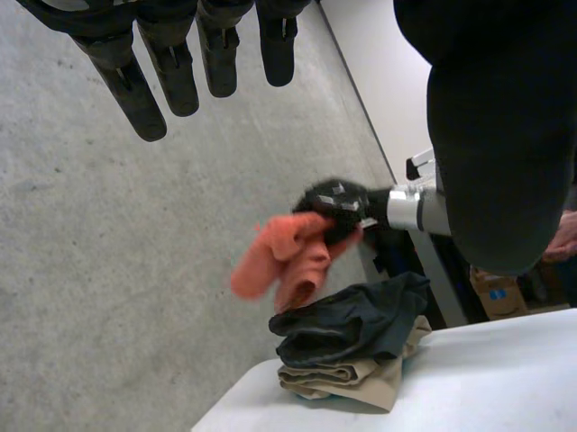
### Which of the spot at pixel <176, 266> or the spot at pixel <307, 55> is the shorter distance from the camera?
the spot at pixel <176, 266>

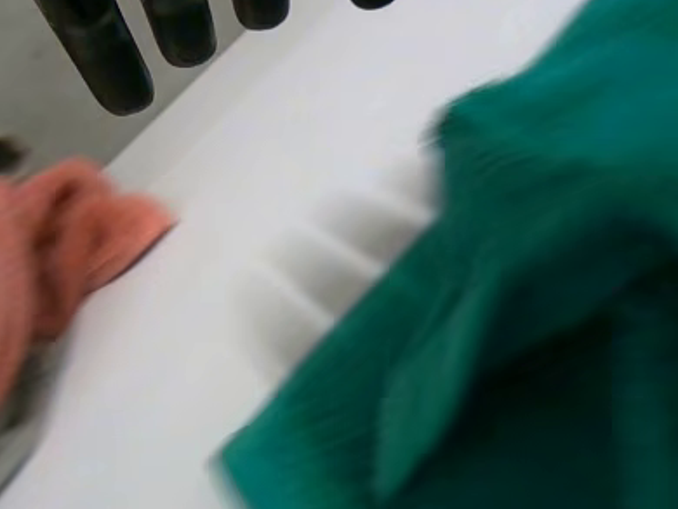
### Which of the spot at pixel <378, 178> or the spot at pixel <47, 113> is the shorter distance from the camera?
the spot at pixel <378, 178>

